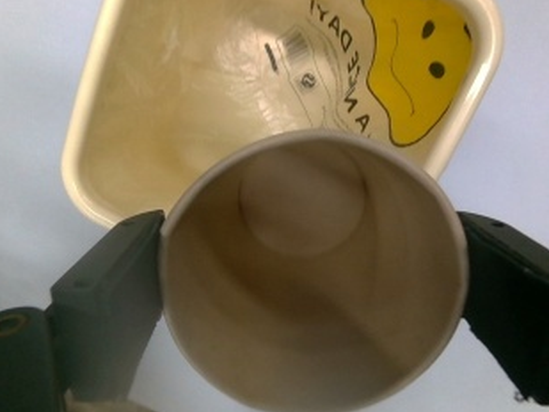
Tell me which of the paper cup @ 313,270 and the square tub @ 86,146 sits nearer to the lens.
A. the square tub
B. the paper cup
B
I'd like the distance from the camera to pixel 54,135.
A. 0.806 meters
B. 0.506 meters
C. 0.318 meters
C
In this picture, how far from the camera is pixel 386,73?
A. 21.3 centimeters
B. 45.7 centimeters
A
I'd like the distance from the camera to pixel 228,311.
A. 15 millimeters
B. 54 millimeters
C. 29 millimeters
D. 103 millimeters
D
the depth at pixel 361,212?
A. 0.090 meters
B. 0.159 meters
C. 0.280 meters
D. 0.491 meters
B
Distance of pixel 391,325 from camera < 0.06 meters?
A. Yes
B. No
B
